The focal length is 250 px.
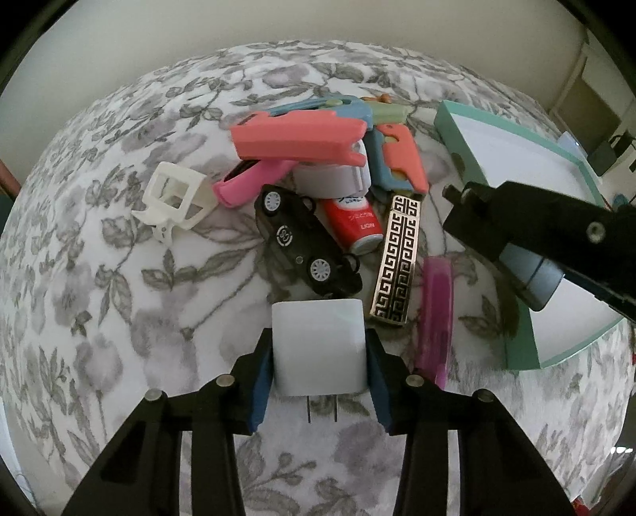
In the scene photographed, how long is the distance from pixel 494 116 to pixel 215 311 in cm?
30.8

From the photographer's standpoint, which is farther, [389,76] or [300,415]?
[389,76]

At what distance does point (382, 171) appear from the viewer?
14.3cm

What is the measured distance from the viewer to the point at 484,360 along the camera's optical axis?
12.0 cm

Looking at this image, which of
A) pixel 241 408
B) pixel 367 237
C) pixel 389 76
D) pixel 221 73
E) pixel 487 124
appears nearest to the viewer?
pixel 241 408

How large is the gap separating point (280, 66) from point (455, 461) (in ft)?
1.416

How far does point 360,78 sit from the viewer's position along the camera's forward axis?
0.217 metres

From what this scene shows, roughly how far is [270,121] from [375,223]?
0.255 ft

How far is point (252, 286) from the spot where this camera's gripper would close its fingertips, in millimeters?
46

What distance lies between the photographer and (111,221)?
0.509 feet

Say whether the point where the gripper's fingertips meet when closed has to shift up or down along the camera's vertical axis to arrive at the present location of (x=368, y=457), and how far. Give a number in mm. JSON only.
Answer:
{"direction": "down", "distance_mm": 66}

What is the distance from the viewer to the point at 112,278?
0.451ft

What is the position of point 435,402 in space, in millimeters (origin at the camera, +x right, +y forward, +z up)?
(38, 64, -42)

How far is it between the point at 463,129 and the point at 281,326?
252 millimetres

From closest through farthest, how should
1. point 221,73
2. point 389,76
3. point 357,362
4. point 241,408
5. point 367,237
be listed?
point 241,408 < point 357,362 < point 367,237 < point 389,76 < point 221,73

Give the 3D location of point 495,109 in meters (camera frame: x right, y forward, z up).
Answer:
(0.244, 0.209, 0.223)

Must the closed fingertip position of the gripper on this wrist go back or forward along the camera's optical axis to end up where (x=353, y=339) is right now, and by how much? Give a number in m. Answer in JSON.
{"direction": "back", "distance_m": 0.032}

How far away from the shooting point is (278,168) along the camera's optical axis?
4.92 inches

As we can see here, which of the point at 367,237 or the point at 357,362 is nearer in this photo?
the point at 357,362

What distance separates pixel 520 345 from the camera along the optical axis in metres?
0.104

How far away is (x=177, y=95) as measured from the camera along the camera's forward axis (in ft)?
0.738

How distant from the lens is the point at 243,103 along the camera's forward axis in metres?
0.202

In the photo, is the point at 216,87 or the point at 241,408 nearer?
the point at 241,408

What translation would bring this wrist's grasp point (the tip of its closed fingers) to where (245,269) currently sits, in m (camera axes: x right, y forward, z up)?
(-0.042, 0.010, 0.037)

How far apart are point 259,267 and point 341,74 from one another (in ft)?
0.821

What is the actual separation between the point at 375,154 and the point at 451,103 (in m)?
0.118

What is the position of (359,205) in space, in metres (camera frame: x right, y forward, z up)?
(0.024, 0.134, 0.038)
